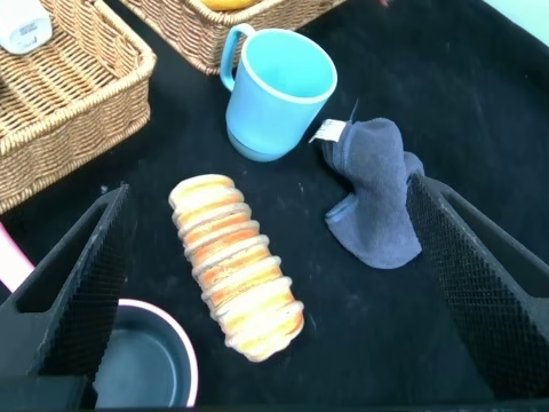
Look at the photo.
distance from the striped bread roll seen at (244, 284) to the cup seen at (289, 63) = 194 mm.
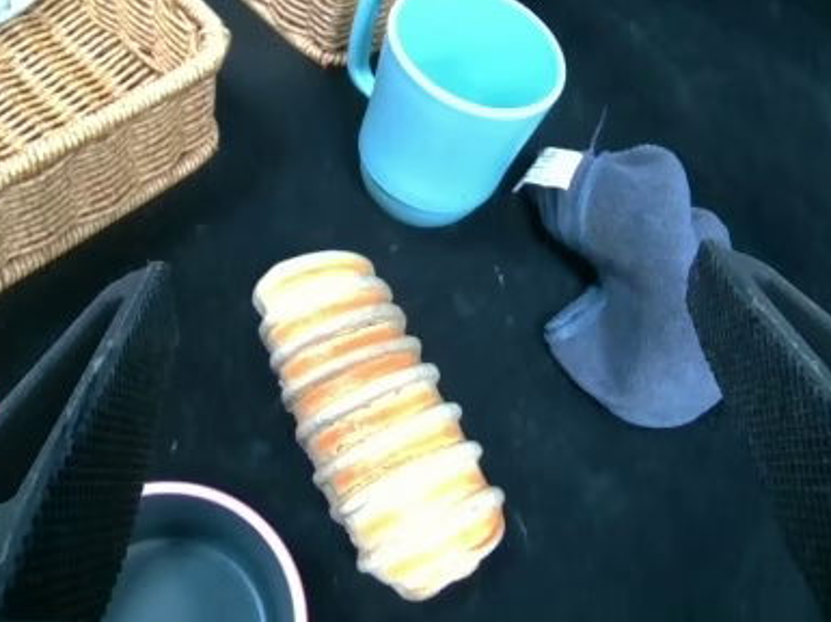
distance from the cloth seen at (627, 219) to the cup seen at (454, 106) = 109 mm.
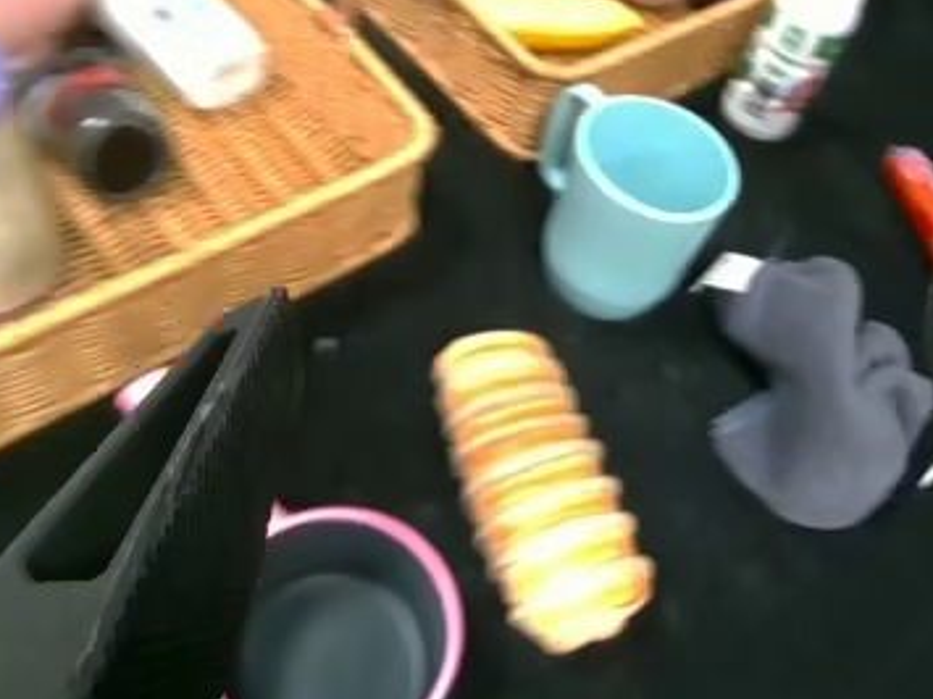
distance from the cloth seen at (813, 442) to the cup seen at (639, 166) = 163 mm.
